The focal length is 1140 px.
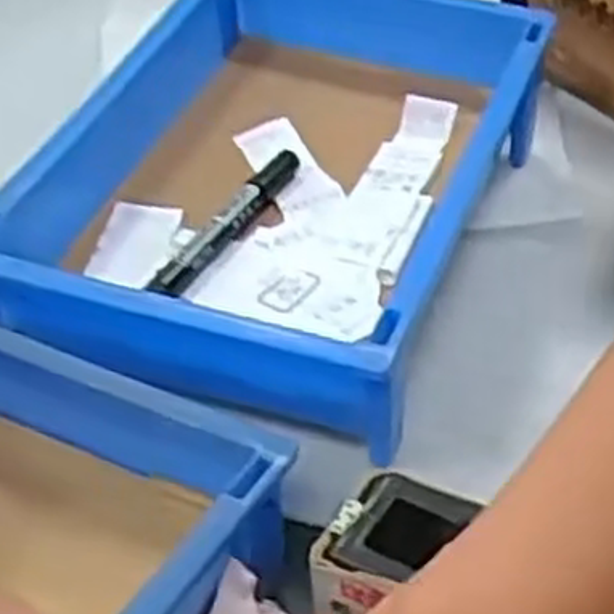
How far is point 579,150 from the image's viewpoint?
71.1 cm

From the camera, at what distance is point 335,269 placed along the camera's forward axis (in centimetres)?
58.9

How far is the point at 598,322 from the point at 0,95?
1.461ft

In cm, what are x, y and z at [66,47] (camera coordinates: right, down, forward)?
(-16.0, -17.2, 82.7)

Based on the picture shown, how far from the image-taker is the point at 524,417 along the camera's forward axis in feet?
1.815

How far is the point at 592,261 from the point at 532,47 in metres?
0.122

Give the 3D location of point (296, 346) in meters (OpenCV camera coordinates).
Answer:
(-0.004, 0.017, 0.488)

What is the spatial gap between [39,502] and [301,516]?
0.375 feet

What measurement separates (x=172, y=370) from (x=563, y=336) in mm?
204

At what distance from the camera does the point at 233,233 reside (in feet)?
1.994

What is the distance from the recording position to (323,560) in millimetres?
419

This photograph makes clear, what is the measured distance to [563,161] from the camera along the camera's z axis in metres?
0.704

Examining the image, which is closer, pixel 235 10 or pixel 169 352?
pixel 169 352

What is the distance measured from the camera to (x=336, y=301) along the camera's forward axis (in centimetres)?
56.8

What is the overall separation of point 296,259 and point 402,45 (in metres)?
0.190

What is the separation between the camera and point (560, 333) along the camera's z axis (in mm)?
596

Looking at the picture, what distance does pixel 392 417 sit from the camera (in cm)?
50.0

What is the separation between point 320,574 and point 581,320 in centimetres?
24.7

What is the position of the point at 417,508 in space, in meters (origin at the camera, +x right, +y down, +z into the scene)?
(0.042, 0.078, 0.434)
